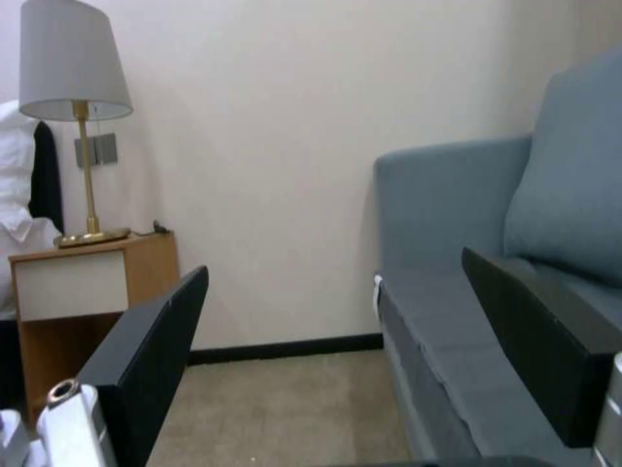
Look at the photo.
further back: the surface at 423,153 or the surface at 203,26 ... surface at 203,26
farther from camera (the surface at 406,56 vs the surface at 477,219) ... surface at 406,56
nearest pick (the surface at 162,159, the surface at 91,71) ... surface at 91,71
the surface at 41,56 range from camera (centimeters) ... 97
